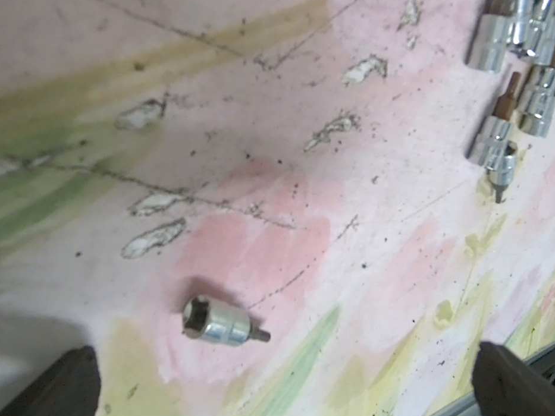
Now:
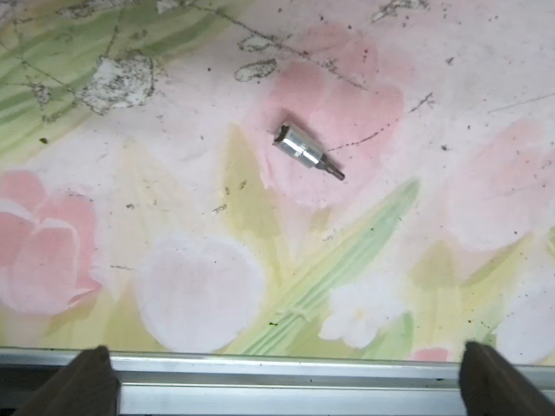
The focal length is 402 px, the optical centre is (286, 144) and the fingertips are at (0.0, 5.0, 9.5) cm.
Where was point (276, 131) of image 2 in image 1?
[184, 309]
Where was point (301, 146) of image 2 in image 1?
[227, 324]
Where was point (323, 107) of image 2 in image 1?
[246, 260]
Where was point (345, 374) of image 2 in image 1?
out of view
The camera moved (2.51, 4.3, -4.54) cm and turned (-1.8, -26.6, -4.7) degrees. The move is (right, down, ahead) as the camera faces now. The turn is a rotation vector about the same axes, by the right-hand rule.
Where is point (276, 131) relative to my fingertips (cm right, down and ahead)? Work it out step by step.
Match in image 1: (184, 309)
Lens distortion: small
Without the rotation = (184, 309) rotated by (1.8, 26.6, 4.7) degrees = (362, 291)
Disparity in y = 291 - 131 = 160 px
Pixels from centre = 291 - 144 = 147 px
Depth = (focal length · move down - pixels from centre · move ahead) / disparity = (402 · 4.3 - 147 · (-4.54)) / 160 = (1728.6 - (-667.38)) / 160 = 2395.98 / 160 = 15.0 cm
Right of the camera = (x - centre x) · depth / focal length = (276 - 286) · 15.0 / 402 = -0.4 cm
Down from the camera = (y - centre y) · depth / focal length = (131 - 144) · 15.0 / 402 = -0.5 cm
From the fingertips = (right, down, depth) - fingertips = (-0.4, -0.5, 15.0) - (0.0, 5.0, 9.5) = (-0.4, -5.5, 5.5) cm
Between the fingers? no
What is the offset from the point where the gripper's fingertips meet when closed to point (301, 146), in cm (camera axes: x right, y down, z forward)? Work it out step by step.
Match in image 1: (227, 324)
Lens distortion: small
Without the rotation = (227, 324) rotated by (1.8, 26.6, 4.7) degrees = (403, 317)
Disparity in y = 317 - 146 = 171 px
Pixels from centre = 317 - 144 = 173 px
Depth = (focal length · move down - pixels from centre · move ahead) / disparity = (402 · 4.3 - 173 · (-4.54)) / 171 = (1728.6 - (-785.42)) / 171 = 2514.02 / 171 = 14.7 cm
Right of the camera = (x - centre x) · depth / focal length = (301 - 286) · 14.7 / 402 = 0.5 cm
Down from the camera = (y - centre y) · depth / focal length = (146 - 144) · 14.7 / 402 = 0.1 cm
From the fingertips = (right, down, depth) - fingertips = (0.5, 0.1, 14.7) - (0.0, 5.0, 9.5) = (0.5, -4.9, 5.2) cm
Between the fingers? no
